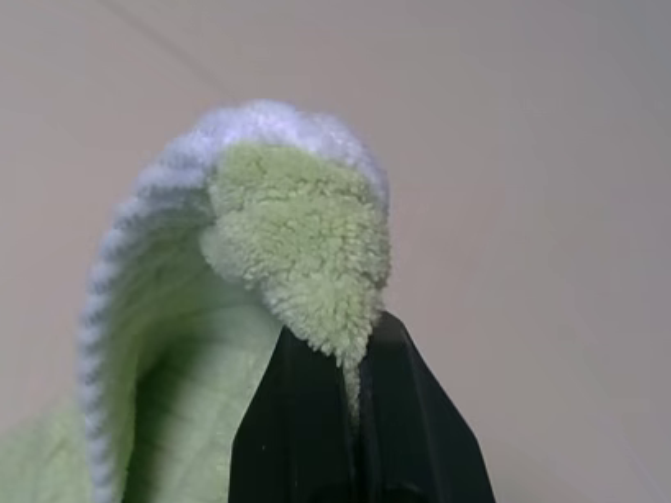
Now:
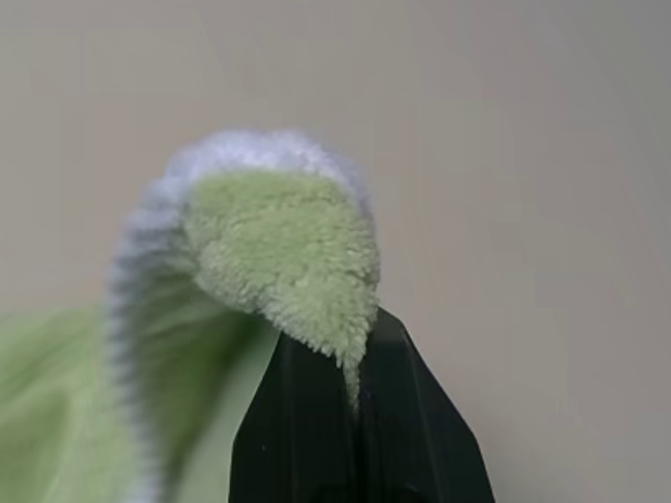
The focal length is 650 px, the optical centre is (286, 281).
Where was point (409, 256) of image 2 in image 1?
[525, 396]
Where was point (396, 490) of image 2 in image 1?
on the gripper
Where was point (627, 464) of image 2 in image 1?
out of view
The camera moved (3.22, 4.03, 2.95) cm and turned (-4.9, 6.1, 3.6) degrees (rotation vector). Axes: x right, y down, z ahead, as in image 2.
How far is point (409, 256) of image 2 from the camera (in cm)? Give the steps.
In image 1: (525, 396)
Lens distortion: small
With the camera's turn undone = (525, 396) rotated by (4.9, -6.1, -3.6) degrees = (452, 324)
Disparity in y = 324 - 256 = 68 px
Pixels from centre = 324 - 281 = 43 px
Depth = (focal length × move down - pixels from centre × move ahead) / disparity = (650 × 4.03 - 43 × 2.95) / 68 = (2619.5 - 126.85) / 68 = 2492.65 / 68 = 36.7 cm
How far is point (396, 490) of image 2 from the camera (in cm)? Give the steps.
In image 1: it moves with the camera, so can't triangulate
Depth ≈ 8.1 cm
